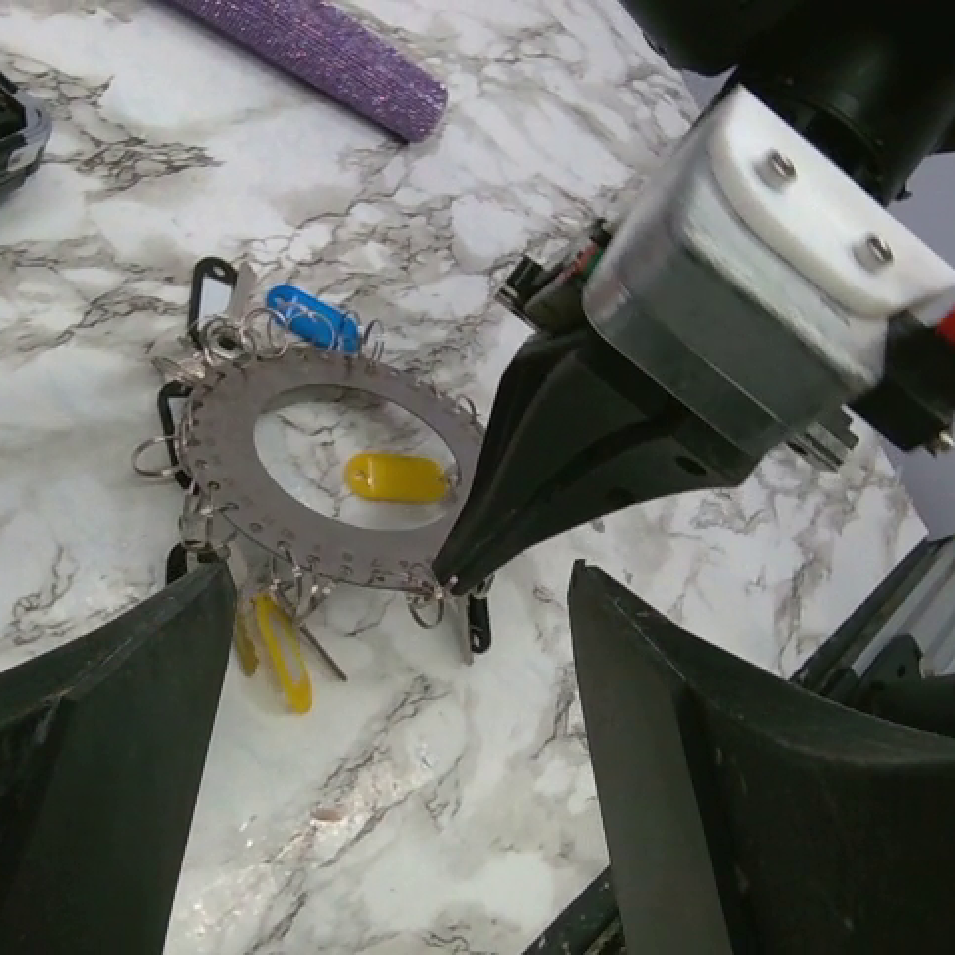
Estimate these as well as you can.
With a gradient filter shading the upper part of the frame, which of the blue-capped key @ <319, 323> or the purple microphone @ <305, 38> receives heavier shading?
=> the purple microphone
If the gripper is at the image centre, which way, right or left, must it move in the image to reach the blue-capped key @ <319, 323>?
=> left
